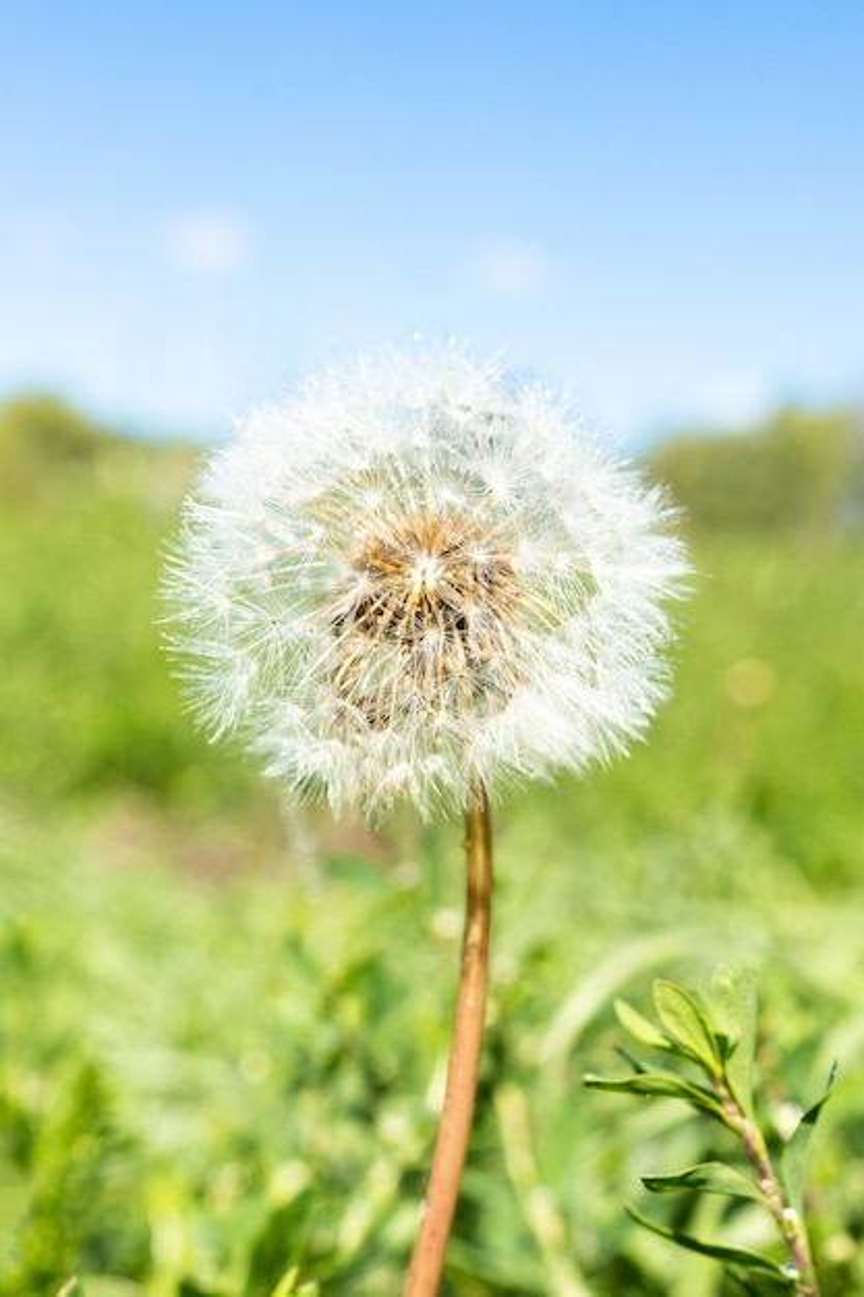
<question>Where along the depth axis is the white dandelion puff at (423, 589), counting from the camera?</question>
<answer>roughly 20.8 cm</answer>
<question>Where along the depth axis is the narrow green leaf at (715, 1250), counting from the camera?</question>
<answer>roughly 20.0 cm</answer>
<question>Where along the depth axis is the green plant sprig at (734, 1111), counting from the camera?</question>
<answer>roughly 20.2 cm</answer>
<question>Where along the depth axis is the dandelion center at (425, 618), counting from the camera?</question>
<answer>roughly 20.8 cm</answer>
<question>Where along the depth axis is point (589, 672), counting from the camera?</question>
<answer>roughly 21.5 cm</answer>
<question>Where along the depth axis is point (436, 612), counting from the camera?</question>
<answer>roughly 20.8 cm</answer>
